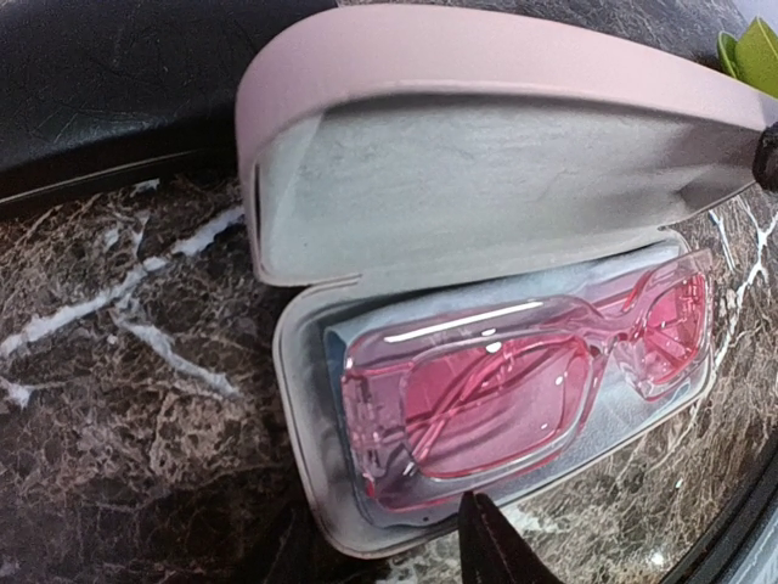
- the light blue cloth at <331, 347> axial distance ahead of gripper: 1.7 cm
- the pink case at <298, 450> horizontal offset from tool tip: left 2.1 cm
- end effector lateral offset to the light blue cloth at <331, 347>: left 1.3 cm
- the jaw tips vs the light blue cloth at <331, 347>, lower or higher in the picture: lower
